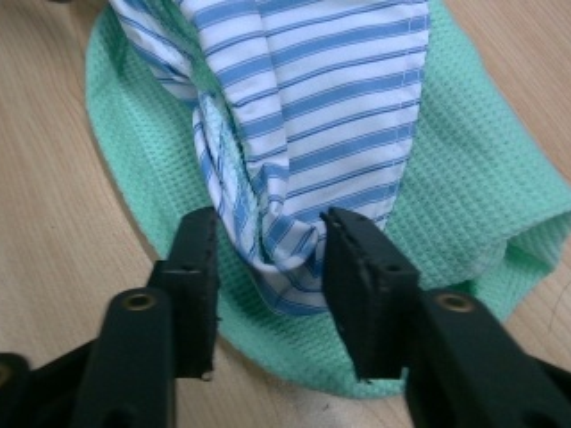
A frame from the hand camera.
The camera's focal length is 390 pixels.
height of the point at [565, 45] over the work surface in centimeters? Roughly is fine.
0 cm
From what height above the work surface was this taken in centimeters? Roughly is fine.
12 cm
